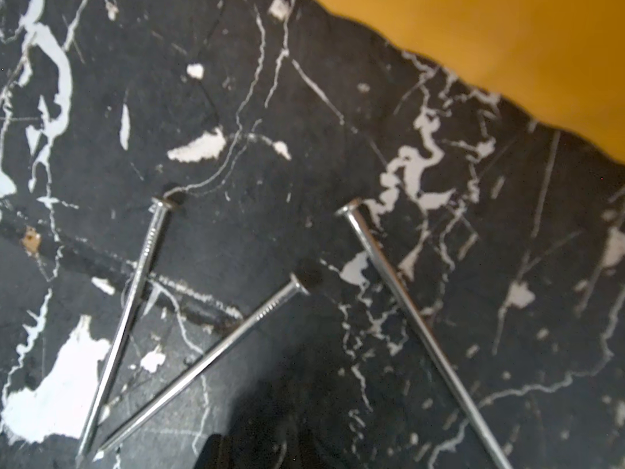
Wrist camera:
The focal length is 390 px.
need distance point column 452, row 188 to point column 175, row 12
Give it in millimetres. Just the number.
79
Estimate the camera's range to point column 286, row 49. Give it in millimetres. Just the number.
93
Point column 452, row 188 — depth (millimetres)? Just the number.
95
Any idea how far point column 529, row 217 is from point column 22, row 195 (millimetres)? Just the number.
129
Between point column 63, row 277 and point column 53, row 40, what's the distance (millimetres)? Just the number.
60
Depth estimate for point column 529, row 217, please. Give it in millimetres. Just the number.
95
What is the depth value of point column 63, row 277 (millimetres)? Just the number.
98
